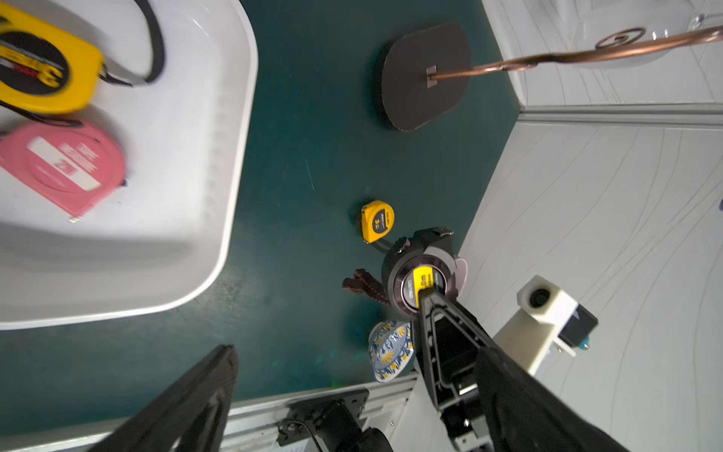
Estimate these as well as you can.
- Which one is farther, camera-wise: the point at (383, 45) or the point at (140, 363)? Use a full sentence.
- From the camera's viewpoint, the farther of the point at (383, 45) and the point at (140, 363) is the point at (383, 45).
- Find how much deeper the point at (326, 405) is than the point at (307, 124) in this image. In cm, please. Roughly is fine. Use a full sentence.
- From the viewpoint, the point at (326, 405) is farther than the point at (307, 124) by approximately 15 centimeters.
- How far is the point at (397, 142) from me, looking through this camera? In cm, please. Roughly is fine. Use a full sentence.
- The camera is separated from the point at (397, 142) by 41 centimeters.
- How much distance separates the camera from the point at (58, 225)? In cm, please. Roughly is fine. Use a full sentence.
- From the viewpoint of this photo, the point at (58, 225) is 20 centimeters away.
- What depth does the camera see the point at (205, 71) at? In cm, please. Roughly is fine. Use a full sentence.
- From the viewpoint of this photo, the point at (205, 71) is 23 centimeters away.
- distance from the point at (383, 45) to the point at (205, 71)? In cm, please. Roughly is fine. Use a full sentence.
- The point at (383, 45) and the point at (205, 71) are 22 centimeters apart.
